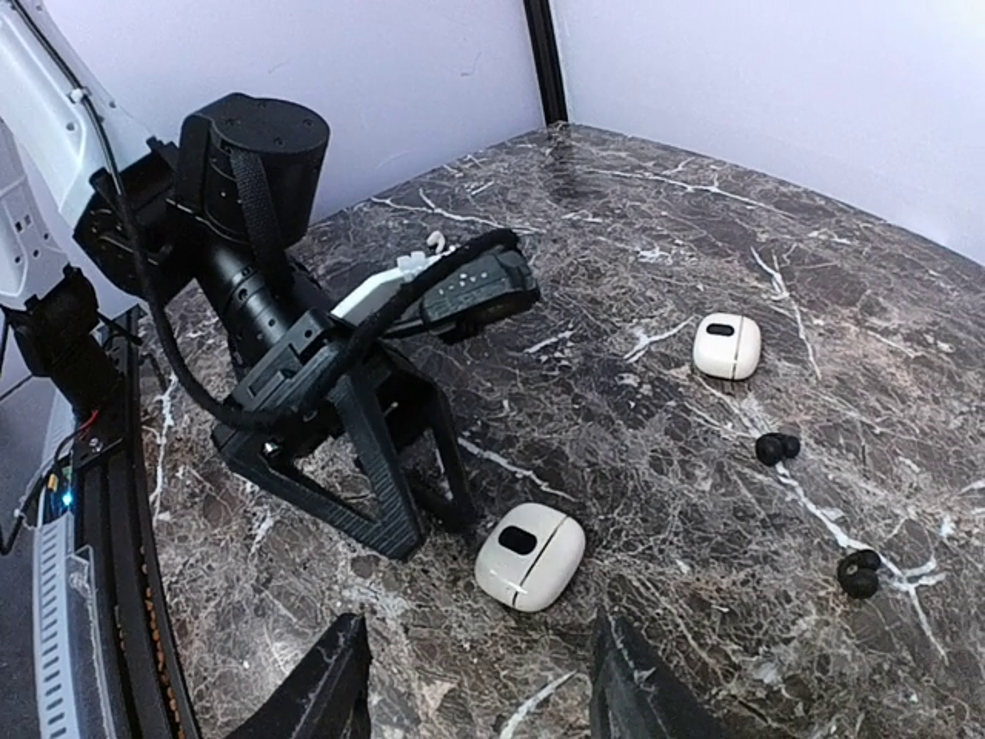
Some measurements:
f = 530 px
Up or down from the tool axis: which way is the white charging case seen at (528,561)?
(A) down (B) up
A
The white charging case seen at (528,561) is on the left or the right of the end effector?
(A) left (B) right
B
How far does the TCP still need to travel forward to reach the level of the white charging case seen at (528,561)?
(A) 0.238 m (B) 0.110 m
B
